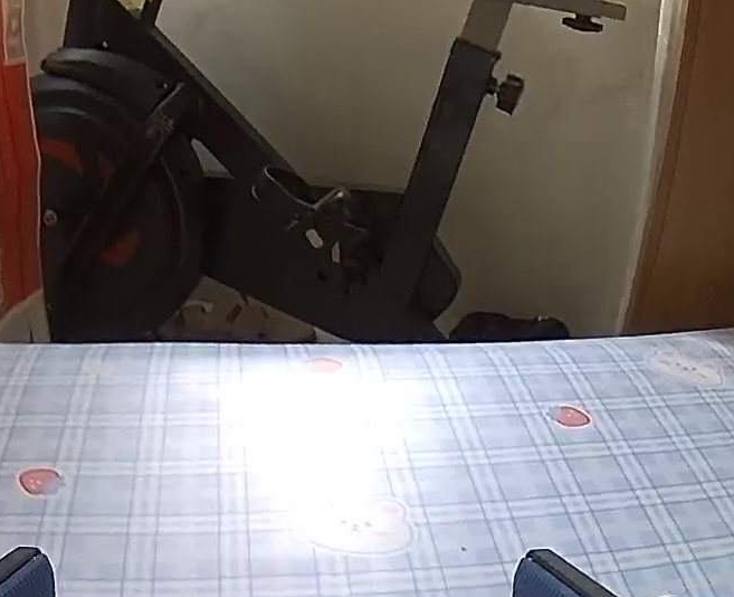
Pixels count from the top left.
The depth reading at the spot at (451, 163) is 1.187 m.
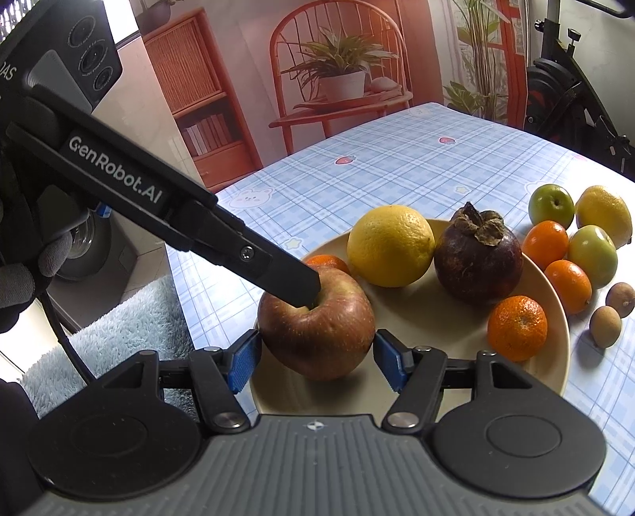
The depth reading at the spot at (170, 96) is 0.739 m.
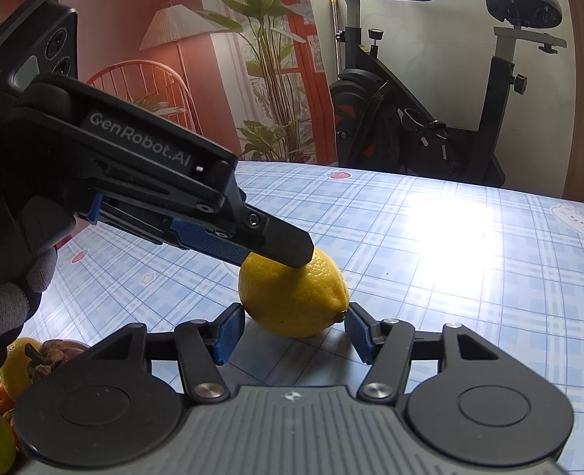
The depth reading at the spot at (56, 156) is 0.060 m.
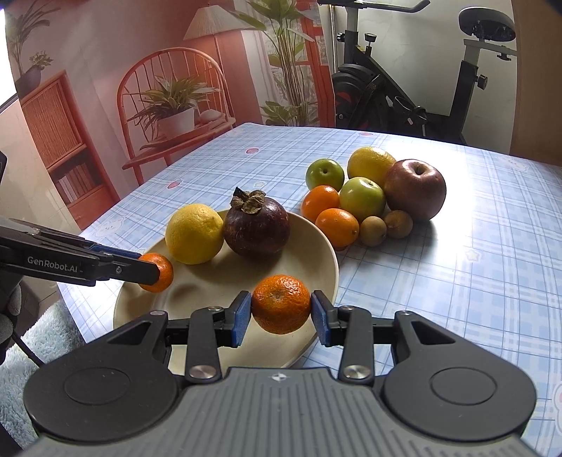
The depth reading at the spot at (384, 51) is 1.076 m.
